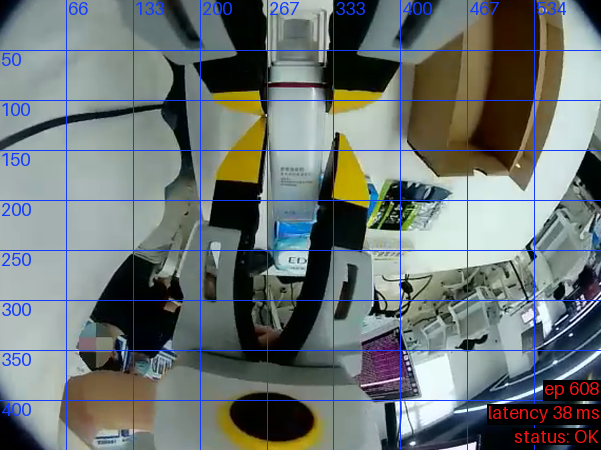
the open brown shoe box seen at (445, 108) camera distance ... 17 cm
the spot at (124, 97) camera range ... 12 cm
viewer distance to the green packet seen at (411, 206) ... 37 cm
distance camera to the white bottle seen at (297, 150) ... 11 cm
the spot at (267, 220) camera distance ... 39 cm
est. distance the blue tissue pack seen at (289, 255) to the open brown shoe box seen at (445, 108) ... 31 cm
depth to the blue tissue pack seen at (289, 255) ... 37 cm
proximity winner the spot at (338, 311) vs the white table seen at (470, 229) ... the spot at (338, 311)
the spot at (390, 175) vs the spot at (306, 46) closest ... the spot at (306, 46)
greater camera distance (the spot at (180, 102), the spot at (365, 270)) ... the spot at (180, 102)
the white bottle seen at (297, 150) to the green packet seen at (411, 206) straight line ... 33 cm
